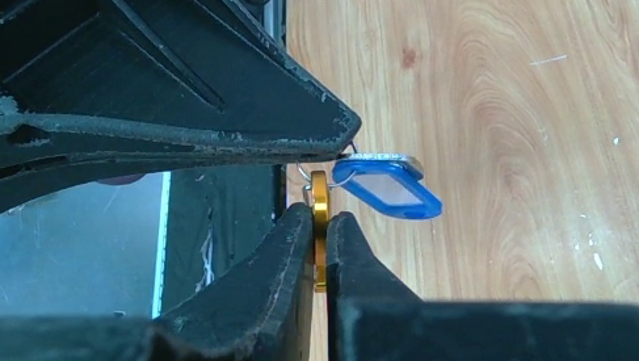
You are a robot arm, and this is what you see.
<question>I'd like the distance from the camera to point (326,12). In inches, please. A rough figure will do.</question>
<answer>19 inches.</answer>
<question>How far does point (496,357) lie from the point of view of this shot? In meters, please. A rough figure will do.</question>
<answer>0.03 meters.</answer>
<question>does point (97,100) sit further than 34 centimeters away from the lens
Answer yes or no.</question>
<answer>No.</answer>
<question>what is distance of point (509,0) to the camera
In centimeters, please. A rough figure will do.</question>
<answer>38 centimeters.</answer>
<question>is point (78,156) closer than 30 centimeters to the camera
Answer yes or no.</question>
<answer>Yes.</answer>
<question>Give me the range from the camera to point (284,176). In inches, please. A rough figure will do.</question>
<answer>18 inches.</answer>
